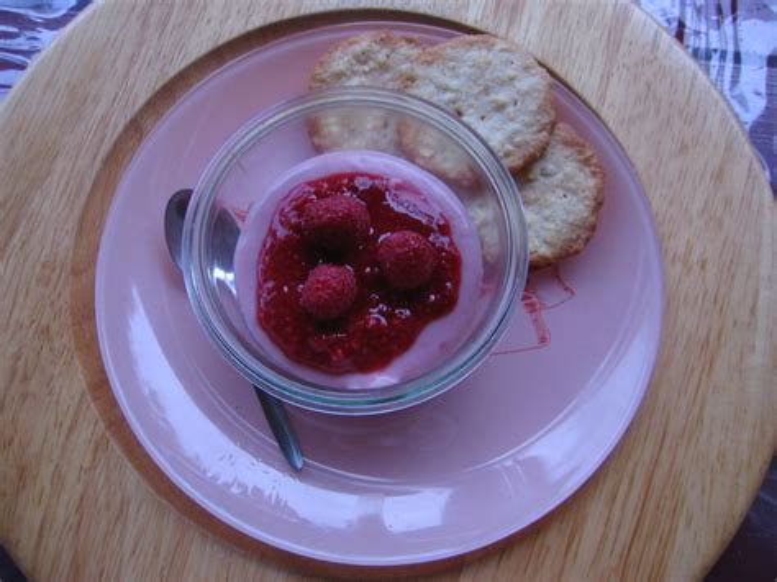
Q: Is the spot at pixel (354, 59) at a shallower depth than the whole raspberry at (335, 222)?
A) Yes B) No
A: B) No
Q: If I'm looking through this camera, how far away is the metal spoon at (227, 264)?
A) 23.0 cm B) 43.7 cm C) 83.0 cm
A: B) 43.7 cm
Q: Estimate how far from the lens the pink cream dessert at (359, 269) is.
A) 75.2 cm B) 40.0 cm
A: B) 40.0 cm
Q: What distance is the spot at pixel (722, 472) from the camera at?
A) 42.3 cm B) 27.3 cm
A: A) 42.3 cm
